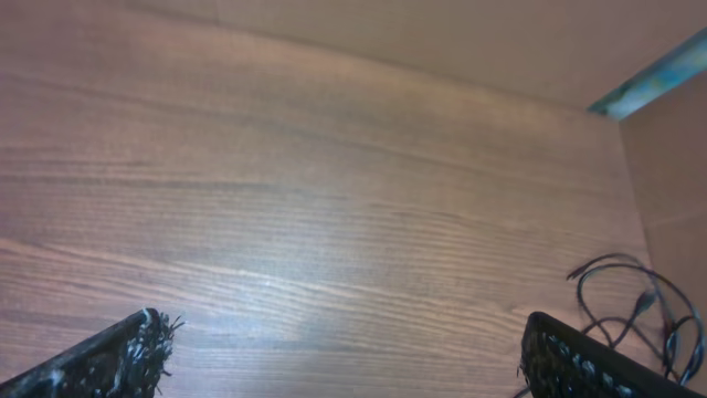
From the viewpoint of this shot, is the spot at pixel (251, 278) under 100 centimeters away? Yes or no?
Yes
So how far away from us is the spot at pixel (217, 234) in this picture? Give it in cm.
Roughly 44.6 centimeters.
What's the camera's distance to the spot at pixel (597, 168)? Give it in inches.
Somewhere near 24.2 inches.
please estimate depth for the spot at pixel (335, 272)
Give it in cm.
Close to 46.0 centimeters.
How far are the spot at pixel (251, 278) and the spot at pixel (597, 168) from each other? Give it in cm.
Straight line: 59.5 centimeters.
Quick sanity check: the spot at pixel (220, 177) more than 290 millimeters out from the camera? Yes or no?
Yes
